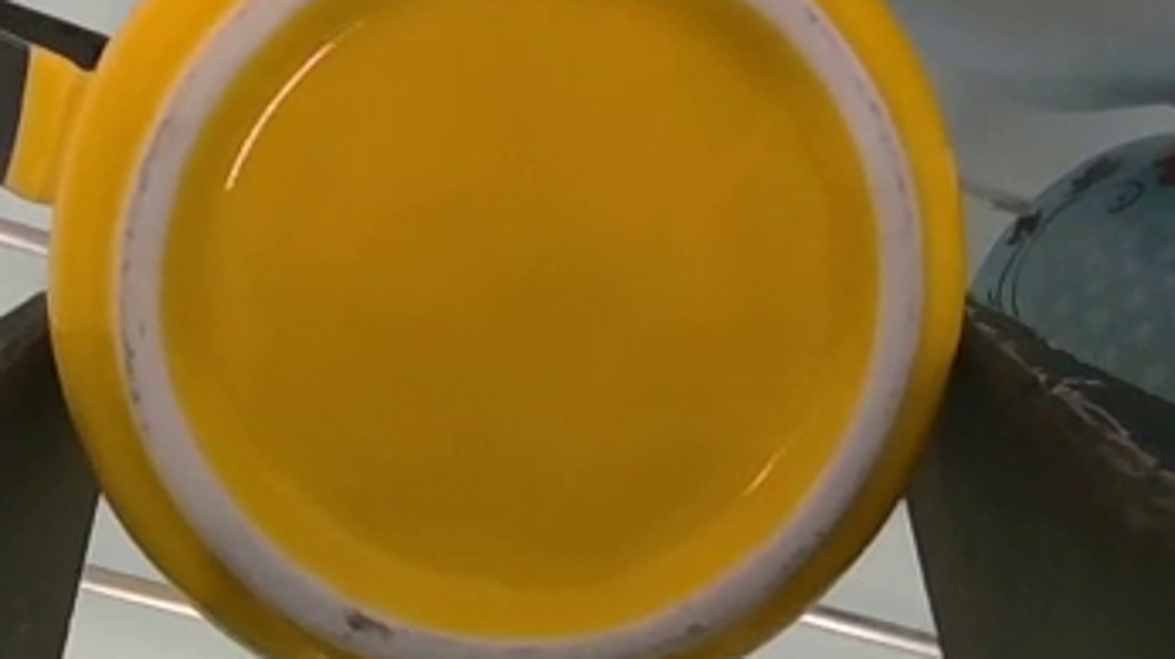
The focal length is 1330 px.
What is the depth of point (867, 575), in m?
0.257
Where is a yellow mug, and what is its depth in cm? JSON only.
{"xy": [504, 232], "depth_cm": 11.3}
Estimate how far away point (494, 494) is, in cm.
11.4
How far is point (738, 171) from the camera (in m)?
0.114
